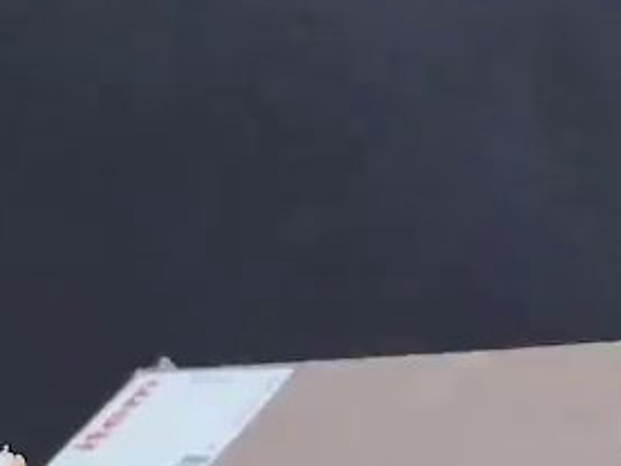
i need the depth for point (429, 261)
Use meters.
0.477 meters
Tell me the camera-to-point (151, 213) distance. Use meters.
0.431 meters
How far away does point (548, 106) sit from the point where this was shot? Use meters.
0.585 meters
